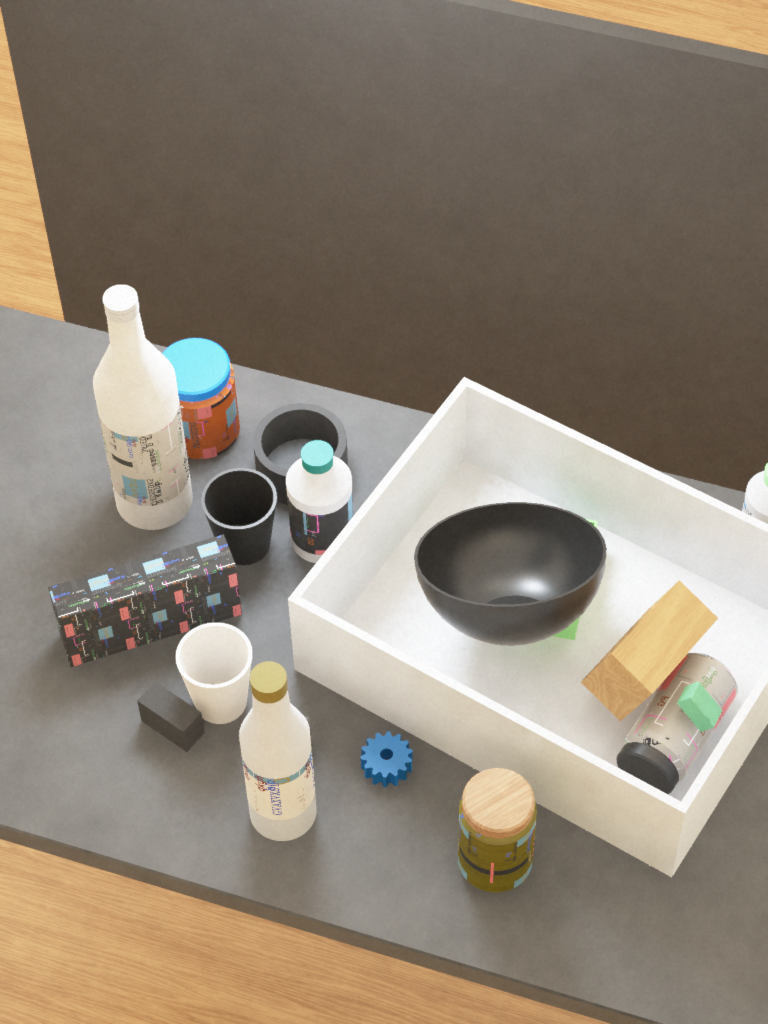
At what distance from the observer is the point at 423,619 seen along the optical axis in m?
2.090

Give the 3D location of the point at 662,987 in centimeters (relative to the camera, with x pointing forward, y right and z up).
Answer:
(187.4, 23.7, -40.4)

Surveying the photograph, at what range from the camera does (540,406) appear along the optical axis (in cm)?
275.7

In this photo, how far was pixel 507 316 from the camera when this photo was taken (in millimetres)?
2640

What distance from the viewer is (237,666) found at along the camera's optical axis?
202.8 centimetres

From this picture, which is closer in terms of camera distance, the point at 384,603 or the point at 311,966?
the point at 384,603

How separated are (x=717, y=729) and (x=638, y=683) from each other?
0.134 metres

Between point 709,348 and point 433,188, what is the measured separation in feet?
1.227

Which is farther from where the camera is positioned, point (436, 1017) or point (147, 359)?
point (436, 1017)

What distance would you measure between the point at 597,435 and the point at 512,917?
97.6 centimetres

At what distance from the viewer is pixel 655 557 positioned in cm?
212.8

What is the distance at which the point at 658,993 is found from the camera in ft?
6.139

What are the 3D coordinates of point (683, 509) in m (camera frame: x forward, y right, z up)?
(2.050, 0.279, 0.002)

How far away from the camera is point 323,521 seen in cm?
207.6

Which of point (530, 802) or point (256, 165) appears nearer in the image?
point (530, 802)

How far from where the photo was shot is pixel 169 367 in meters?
2.026

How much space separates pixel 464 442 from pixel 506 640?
0.290 metres
